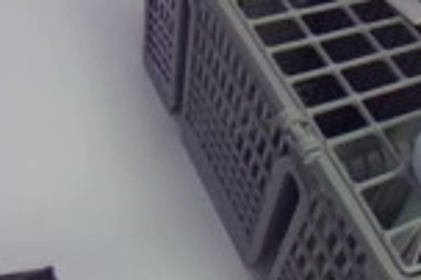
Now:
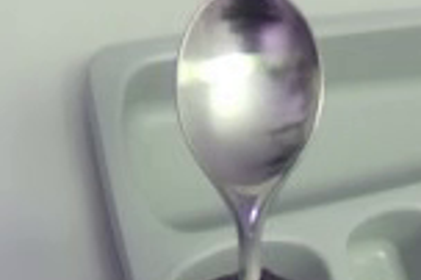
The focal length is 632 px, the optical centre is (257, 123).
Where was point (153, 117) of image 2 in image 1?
out of view
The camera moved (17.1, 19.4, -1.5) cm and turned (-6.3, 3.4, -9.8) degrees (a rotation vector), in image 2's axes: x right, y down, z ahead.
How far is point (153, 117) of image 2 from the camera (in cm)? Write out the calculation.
Same point in image 1: out of view, so can't triangulate
Depth by eye ≈ 26.8 cm
